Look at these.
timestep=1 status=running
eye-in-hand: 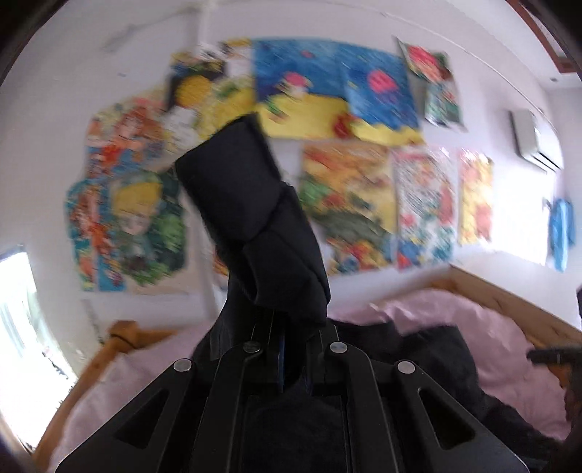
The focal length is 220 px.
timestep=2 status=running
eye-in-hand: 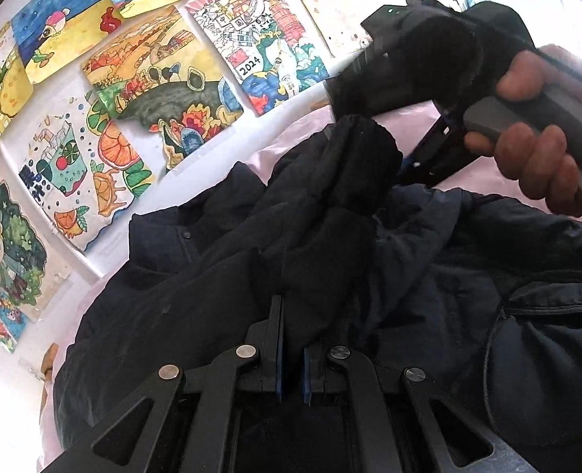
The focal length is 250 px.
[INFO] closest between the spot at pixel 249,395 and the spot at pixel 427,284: The spot at pixel 249,395
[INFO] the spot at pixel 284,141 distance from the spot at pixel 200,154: 0.199 meters
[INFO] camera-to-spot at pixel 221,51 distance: 0.450 meters
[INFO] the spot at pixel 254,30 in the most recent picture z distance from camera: 0.466 meters
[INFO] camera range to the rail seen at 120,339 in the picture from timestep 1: 0.474 meters
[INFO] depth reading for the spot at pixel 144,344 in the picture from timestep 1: 0.498 meters
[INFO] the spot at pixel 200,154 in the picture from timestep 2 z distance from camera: 0.514 meters
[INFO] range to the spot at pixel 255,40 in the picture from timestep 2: 0.478 meters
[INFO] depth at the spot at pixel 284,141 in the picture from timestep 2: 0.456 meters
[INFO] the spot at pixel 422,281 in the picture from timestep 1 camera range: 0.640 meters
